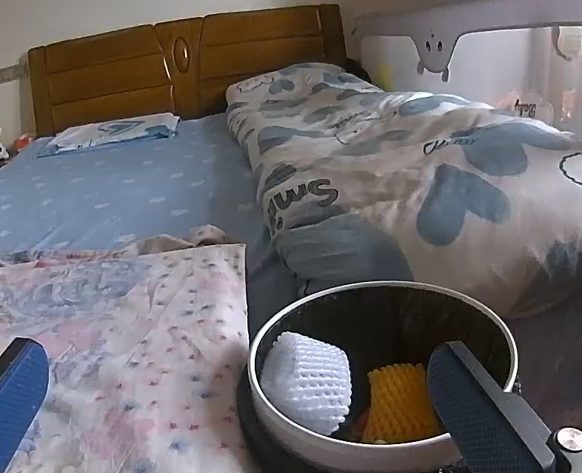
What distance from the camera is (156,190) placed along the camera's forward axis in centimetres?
116.9

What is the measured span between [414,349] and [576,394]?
408mm

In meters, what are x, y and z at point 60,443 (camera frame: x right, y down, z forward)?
(-0.155, 0.148, 0.265)

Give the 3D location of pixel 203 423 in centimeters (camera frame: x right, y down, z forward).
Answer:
(-5.6, 12.8, 28.9)

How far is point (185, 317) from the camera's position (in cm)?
42.3

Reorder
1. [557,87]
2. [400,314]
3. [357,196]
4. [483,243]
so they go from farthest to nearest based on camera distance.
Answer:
1. [557,87]
2. [357,196]
3. [483,243]
4. [400,314]

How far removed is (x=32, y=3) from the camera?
2054 mm

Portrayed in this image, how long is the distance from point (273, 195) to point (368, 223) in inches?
6.42

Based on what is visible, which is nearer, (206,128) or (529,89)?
(529,89)

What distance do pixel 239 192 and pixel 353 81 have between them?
1.186 metres

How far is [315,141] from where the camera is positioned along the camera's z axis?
1.094 m

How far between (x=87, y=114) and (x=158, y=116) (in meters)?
0.441

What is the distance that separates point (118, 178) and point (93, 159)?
1.469ft

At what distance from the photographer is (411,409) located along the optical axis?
0.332 meters

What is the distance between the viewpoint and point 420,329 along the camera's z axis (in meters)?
0.406

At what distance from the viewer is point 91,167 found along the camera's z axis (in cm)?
152.7

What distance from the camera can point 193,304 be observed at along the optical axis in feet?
1.461

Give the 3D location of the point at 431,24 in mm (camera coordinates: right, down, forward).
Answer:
(496, -708, 1383)

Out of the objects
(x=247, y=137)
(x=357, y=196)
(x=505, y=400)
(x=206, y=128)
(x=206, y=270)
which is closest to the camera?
(x=505, y=400)

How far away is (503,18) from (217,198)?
86.1 cm

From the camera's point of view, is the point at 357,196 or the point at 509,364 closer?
the point at 509,364

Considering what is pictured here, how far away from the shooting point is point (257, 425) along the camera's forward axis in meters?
0.290

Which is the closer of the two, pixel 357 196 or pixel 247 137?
pixel 357 196
